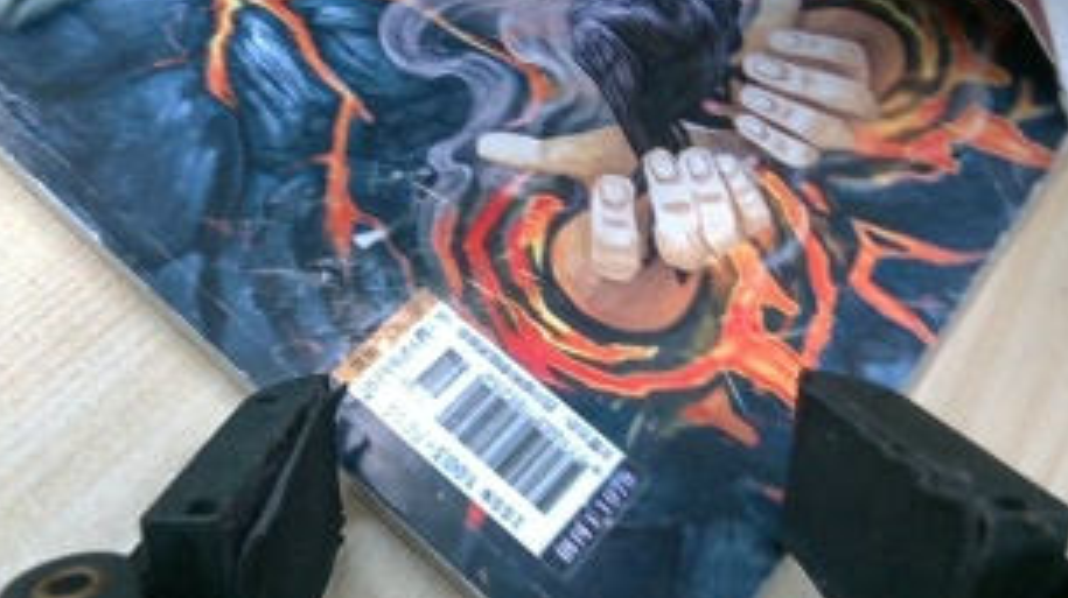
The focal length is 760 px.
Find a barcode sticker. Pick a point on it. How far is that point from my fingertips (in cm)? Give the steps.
Where the fingertips would meet: pixel (569, 421), depth ≈ 11.4 cm
Barcode sticker: pixel (526, 459), depth ≈ 11.3 cm
Ahead = object depth - fingertip depth = 11.3 - 11.4 = -0.1 cm
Right of the fingertips ≈ -0.6 cm
Down from the fingertips ≈ 0.6 cm
Distance = √(ahead² + right² + down²) = √((-0.1)² + (-0.6)² + 0.6²) = 0.9 cm
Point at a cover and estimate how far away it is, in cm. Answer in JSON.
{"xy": [590, 141], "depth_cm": 13.7}
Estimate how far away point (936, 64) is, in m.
0.155
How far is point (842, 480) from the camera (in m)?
0.082
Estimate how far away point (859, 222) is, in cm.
13.6
